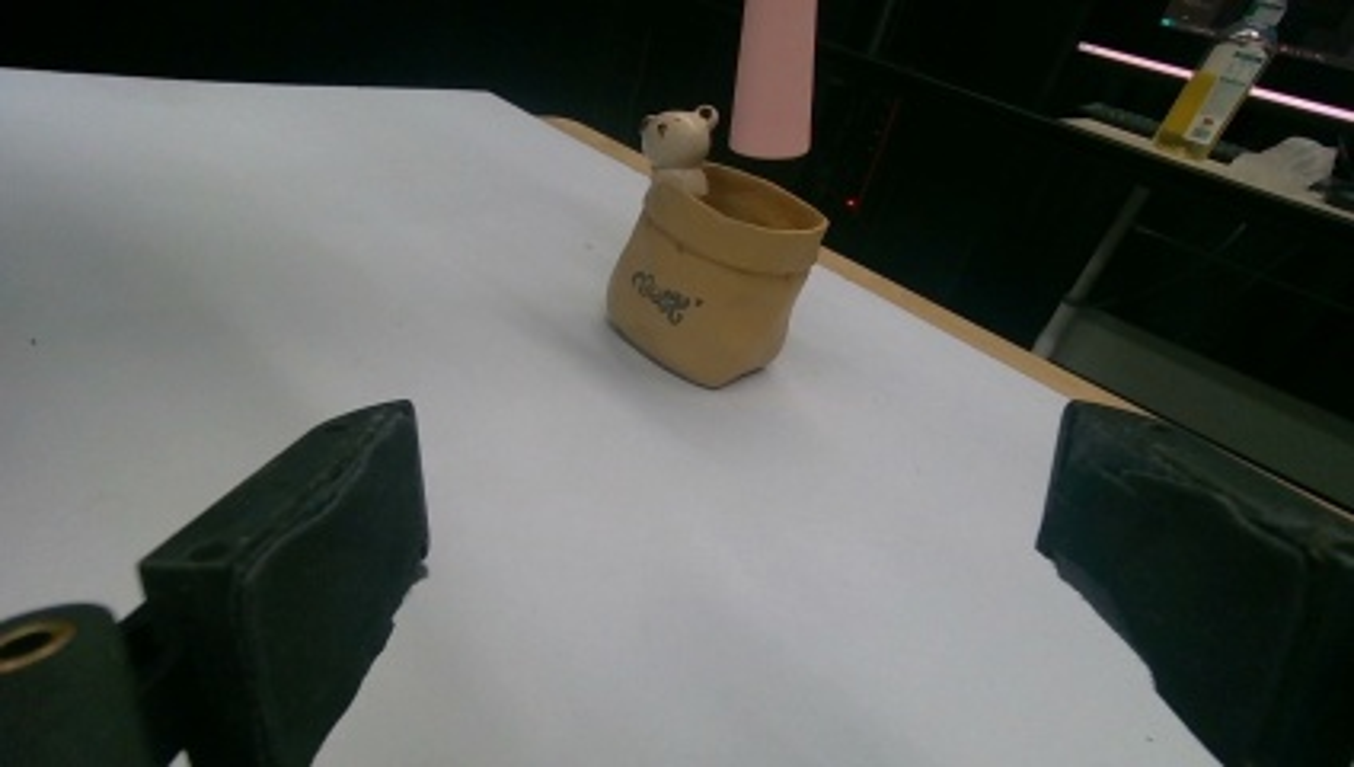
Operator: Planning a pinch grasp on the small tan pouch: how wide is it (inches)?
Robot: 2.9 inches.
Operator: What's the distance from my viewpoint to the small tan pouch (inches)?
Robot: 10.9 inches.
